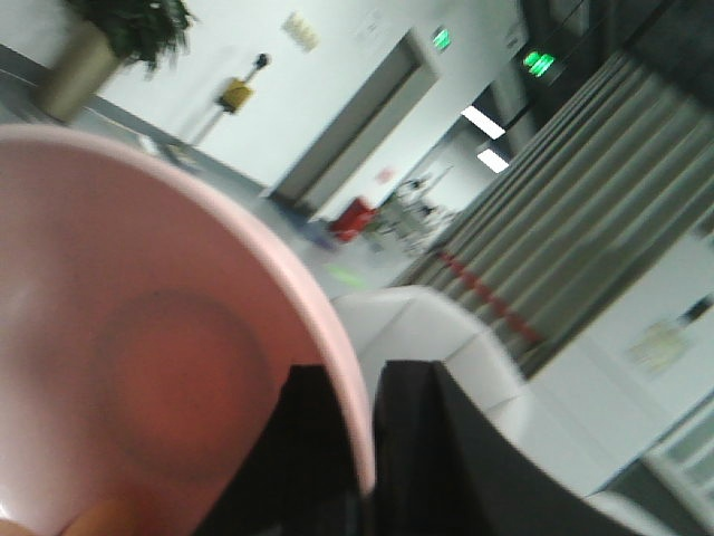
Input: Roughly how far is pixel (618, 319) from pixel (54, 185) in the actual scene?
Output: about 2580 mm
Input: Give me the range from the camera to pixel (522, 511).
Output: about 68 mm
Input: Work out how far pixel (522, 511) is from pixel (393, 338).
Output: about 1023 mm
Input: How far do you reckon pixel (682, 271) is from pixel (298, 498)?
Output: about 2654 mm
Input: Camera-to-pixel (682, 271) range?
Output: about 2333 mm
